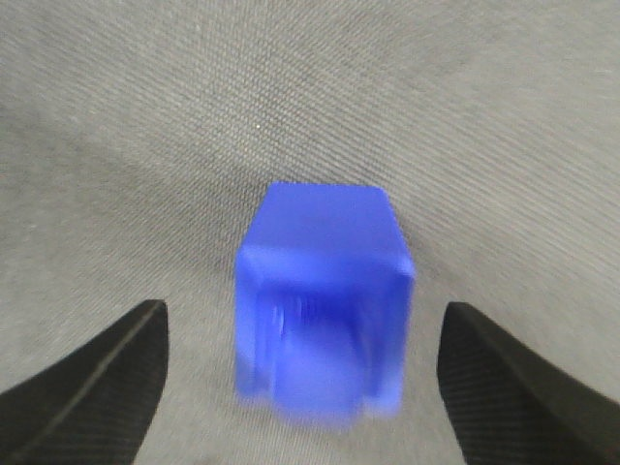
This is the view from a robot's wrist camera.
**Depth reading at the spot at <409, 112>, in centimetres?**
The depth of the spot at <409, 112> is 18.0 centimeters.

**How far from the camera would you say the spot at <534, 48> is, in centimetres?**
Seen from the camera, the spot at <534, 48> lies at a depth of 17.2 centimeters.

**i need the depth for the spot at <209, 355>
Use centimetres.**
From the look of it, the spot at <209, 355> is 21.5 centimeters from the camera.

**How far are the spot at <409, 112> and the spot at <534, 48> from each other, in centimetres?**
Taking depth into account, the spot at <409, 112> and the spot at <534, 48> are 4.8 centimeters apart.

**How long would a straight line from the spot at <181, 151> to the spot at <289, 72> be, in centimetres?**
The 3D distance between the spot at <181, 151> and the spot at <289, 72> comes to 5.2 centimeters.

